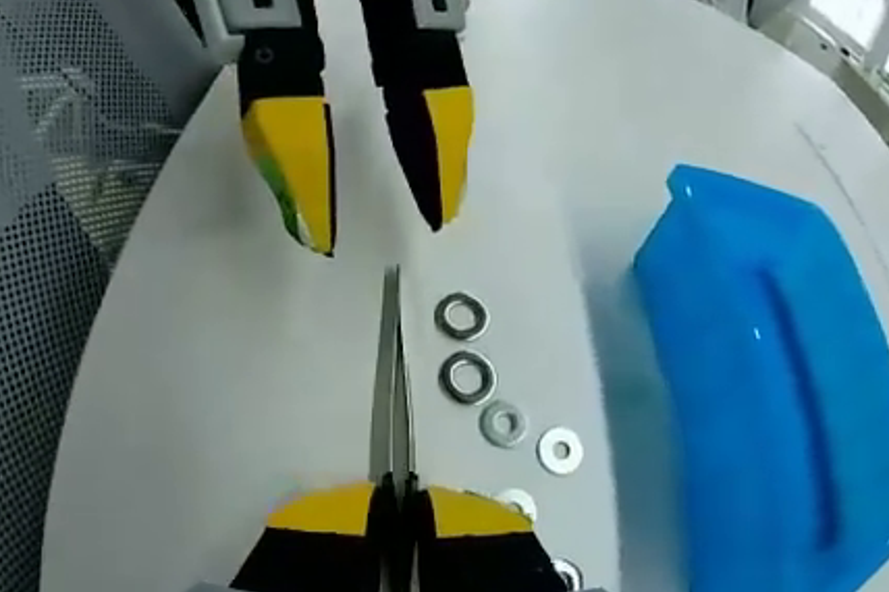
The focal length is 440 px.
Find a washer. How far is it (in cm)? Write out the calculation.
Position in the image: (468, 377)
Edge pixels: (448, 357), (489, 398)
Size in the image = √((489 − 448)² + (398 − 357)²) = 58 px
Real size ≈ 2.0 cm
Distance from the camera = focal length × real size / size in the image = 440 × 2.0 / 58 = 15.2 cm
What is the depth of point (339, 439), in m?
0.132
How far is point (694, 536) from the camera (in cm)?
11.1
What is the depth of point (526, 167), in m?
0.208
